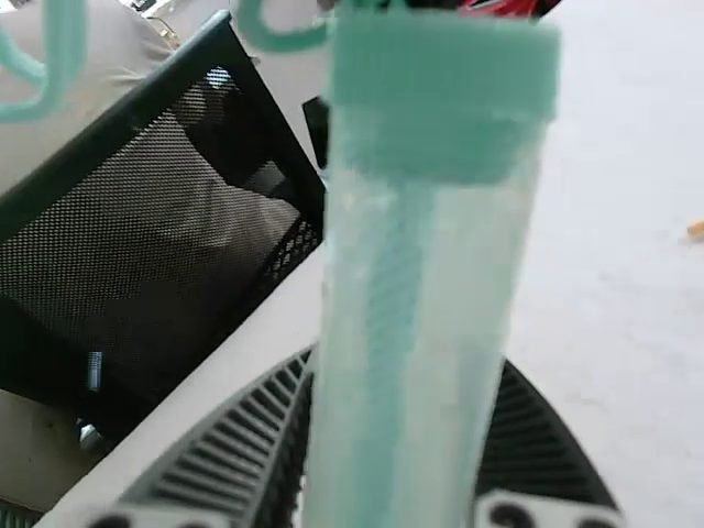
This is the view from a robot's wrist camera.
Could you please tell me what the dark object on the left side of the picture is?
A mesh-backed chair
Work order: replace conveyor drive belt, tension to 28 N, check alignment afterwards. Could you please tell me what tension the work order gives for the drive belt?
The work order gives a tension of 28 N.
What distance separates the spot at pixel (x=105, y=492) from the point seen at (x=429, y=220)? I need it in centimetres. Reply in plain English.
Somewhere around 40.1 cm.
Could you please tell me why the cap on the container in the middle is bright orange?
The cap is actually a teal green colour, not orange.
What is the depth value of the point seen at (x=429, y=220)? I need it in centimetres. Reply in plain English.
Roughly 8.5 cm from the viewpoint.
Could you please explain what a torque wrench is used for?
A torque wrench is used to tighten a fastener to a specific torque.
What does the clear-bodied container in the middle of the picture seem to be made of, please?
Translucent plastic
